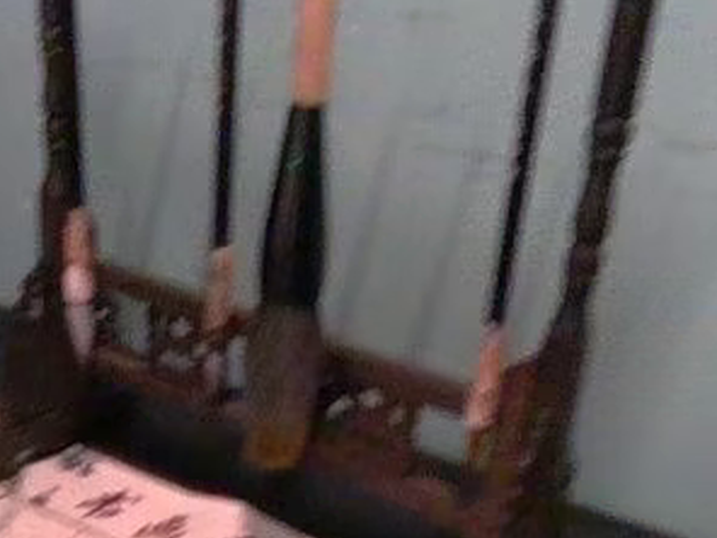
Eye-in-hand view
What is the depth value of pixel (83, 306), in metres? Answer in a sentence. The estimated depth of pixel (83, 306) from the camera is 0.434 metres.
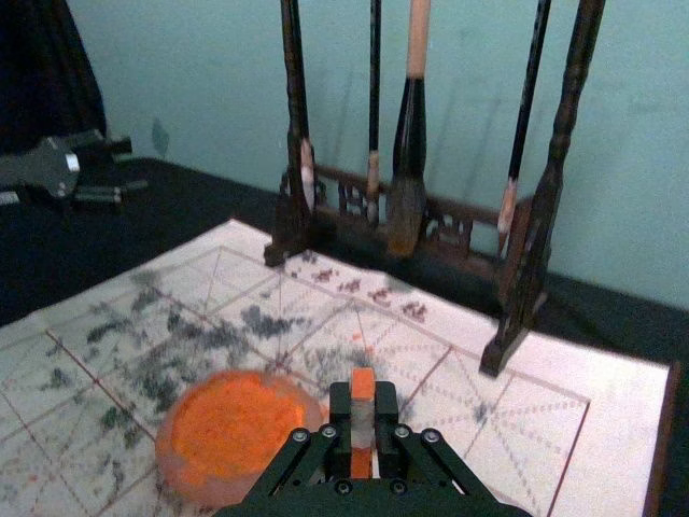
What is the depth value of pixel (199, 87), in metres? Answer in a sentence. The estimated depth of pixel (199, 87) from the camera is 0.677 metres.
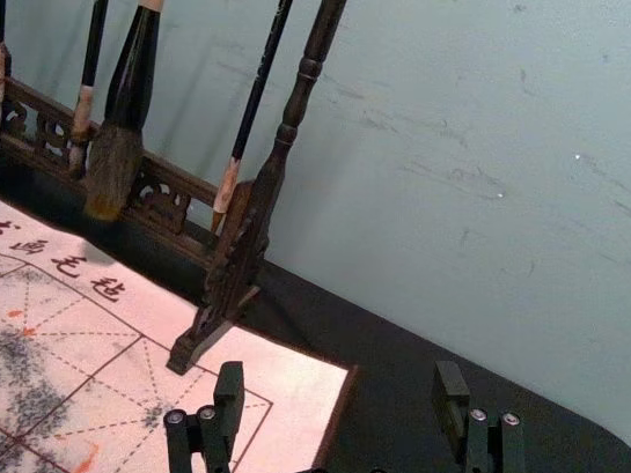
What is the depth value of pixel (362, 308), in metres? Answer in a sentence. The estimated depth of pixel (362, 308) from the camera is 0.433 metres.
